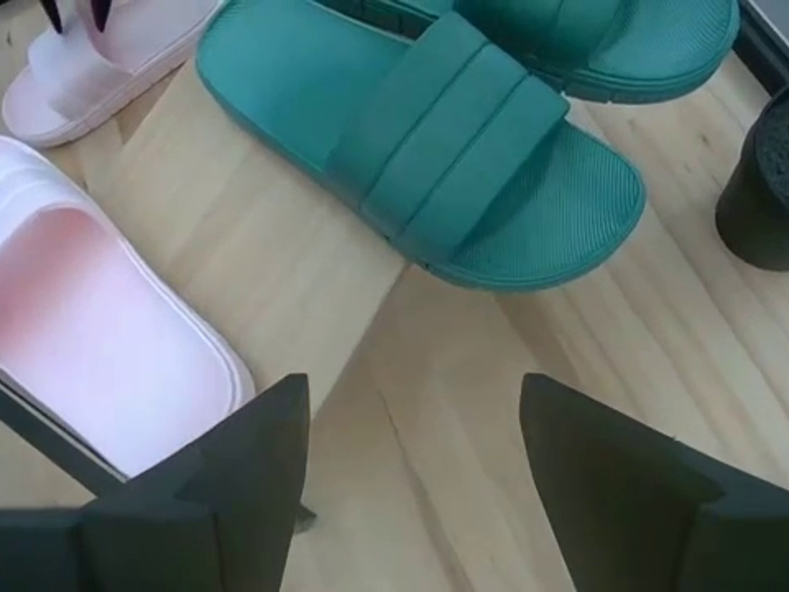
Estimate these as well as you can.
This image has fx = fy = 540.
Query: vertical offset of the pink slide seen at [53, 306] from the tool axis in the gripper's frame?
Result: 1.7 in down
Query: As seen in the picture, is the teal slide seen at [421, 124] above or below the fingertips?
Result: above
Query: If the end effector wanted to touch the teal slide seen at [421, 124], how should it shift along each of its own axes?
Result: 0.4 in right, 1.8 in up, 6.2 in forward
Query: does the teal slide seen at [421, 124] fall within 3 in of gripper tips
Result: no
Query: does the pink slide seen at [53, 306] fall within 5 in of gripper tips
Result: no
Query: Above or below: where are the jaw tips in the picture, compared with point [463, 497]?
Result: above
